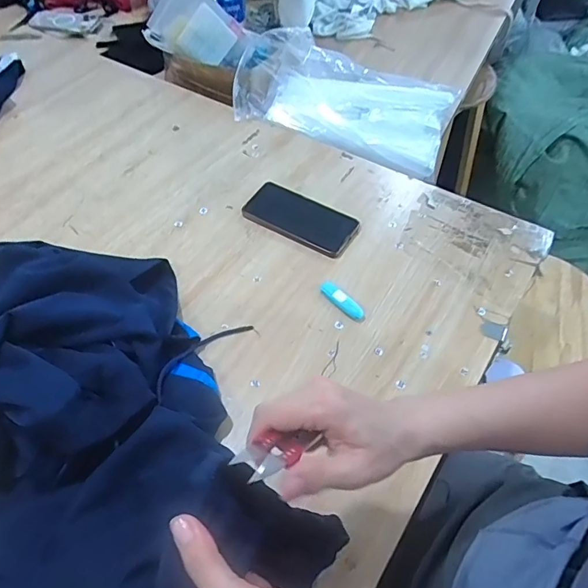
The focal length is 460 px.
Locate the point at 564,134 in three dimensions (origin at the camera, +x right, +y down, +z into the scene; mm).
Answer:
(760, -447, 1370)

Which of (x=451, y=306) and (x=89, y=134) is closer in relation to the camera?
(x=451, y=306)

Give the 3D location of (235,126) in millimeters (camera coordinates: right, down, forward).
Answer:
(-104, -293, 817)

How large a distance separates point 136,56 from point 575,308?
1.067 meters

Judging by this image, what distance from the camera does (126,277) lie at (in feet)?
1.886

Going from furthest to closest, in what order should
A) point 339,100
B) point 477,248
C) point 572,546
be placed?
point 339,100
point 477,248
point 572,546

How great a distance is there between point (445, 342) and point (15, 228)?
639 mm

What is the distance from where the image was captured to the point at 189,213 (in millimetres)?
700

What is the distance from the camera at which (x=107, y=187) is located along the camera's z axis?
72.4 centimetres

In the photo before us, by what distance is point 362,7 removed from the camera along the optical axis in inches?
43.14

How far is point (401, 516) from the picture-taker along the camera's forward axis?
45.9 centimetres

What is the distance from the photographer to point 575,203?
1426 mm

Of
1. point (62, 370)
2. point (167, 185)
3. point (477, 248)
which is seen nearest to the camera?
point (62, 370)

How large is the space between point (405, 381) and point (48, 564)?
0.408 metres

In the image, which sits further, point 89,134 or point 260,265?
point 89,134

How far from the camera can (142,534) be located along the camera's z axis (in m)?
0.384

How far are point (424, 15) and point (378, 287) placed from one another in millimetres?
795

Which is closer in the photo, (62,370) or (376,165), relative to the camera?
(62,370)

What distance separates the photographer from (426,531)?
0.458 meters

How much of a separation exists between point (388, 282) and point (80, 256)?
408 millimetres

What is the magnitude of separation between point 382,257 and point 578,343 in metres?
0.401

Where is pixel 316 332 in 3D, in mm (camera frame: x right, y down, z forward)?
(27, 50, 579)

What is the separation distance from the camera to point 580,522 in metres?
0.368
